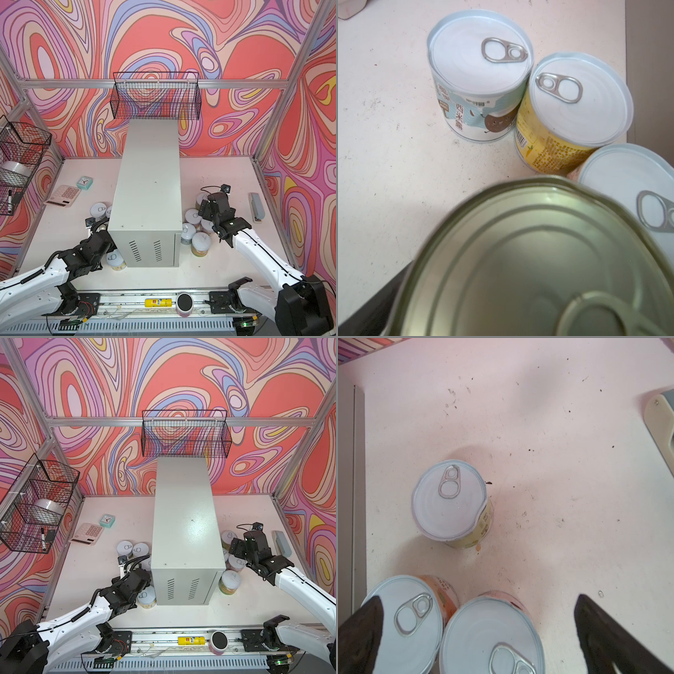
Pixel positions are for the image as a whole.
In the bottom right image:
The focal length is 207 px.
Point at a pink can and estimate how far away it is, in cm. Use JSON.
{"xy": [492, 636], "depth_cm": 15.2}
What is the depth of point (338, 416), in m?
0.280
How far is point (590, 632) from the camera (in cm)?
8.1
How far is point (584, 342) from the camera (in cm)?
31.1
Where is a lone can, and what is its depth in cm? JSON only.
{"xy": [450, 503], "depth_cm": 19.4}
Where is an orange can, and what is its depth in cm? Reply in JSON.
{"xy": [409, 617], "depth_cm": 16.5}
